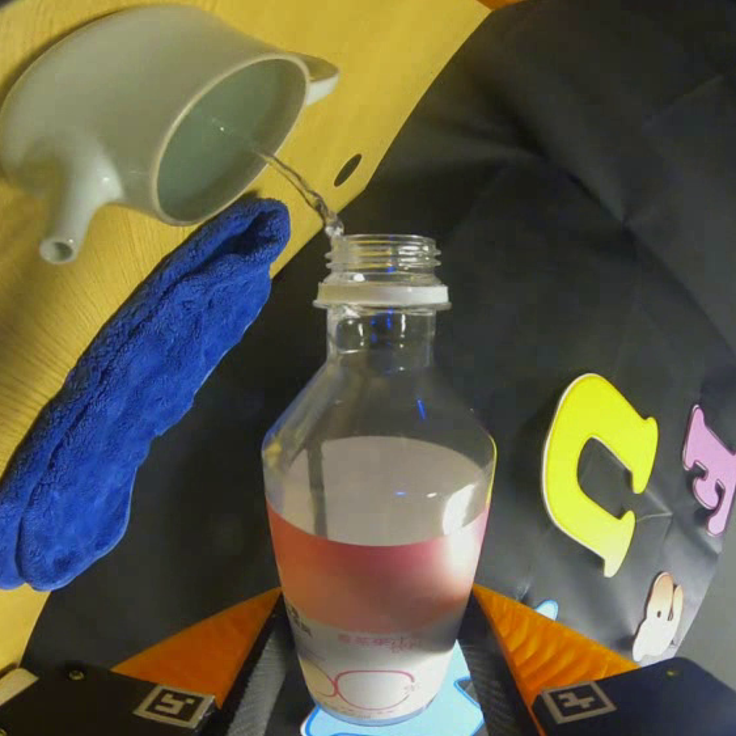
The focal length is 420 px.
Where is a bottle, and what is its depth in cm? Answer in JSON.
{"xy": [377, 441], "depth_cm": 8.8}
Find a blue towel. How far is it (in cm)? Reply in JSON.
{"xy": [58, 514], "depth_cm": 23.0}
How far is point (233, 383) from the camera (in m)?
0.497
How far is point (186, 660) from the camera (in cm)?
8.4
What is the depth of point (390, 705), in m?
0.109
